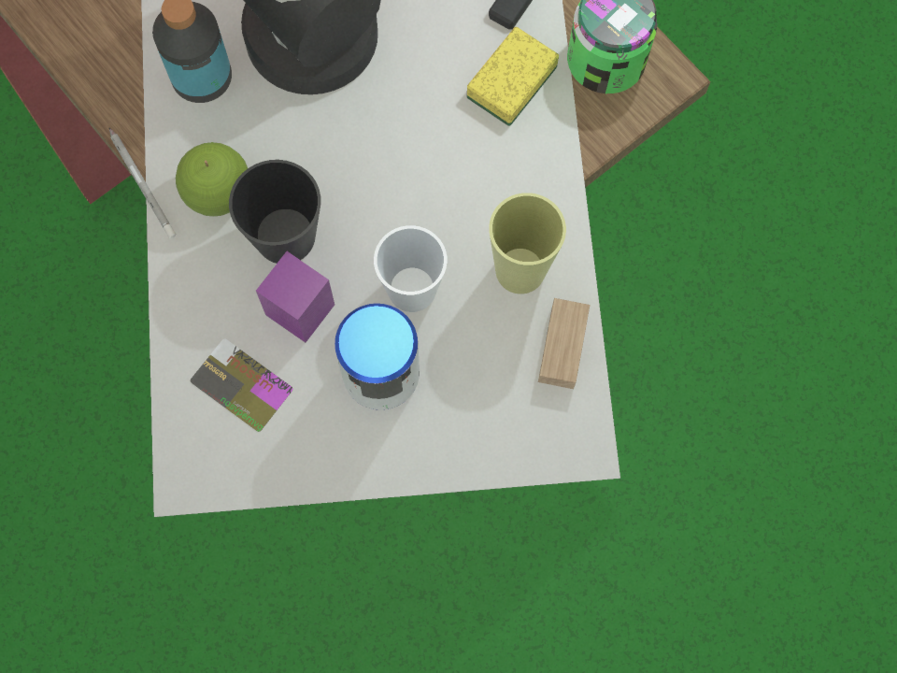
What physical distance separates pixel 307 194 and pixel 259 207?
0.185 ft

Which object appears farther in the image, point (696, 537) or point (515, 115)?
point (696, 537)

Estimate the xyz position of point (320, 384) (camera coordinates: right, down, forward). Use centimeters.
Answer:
(-12.3, 4.6, 131.6)

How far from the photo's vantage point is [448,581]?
7.202 feet

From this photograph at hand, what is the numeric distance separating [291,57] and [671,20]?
50.23 inches

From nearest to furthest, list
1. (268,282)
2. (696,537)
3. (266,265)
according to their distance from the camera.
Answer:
(268,282) < (266,265) < (696,537)

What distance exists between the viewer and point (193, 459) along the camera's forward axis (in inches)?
50.96

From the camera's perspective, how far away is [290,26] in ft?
4.216

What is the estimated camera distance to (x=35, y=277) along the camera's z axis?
233.6cm

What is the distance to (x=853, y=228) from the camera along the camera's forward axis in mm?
2371

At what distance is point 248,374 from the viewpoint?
1.317m

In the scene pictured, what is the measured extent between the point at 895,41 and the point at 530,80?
134.1 centimetres

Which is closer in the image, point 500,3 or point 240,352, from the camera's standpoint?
point 240,352

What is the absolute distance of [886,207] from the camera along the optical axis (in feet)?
7.816

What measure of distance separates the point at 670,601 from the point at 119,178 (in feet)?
3.847

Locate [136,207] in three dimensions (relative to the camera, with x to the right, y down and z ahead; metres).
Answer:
(-0.540, -0.224, 2.374)

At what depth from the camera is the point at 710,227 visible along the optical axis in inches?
93.29
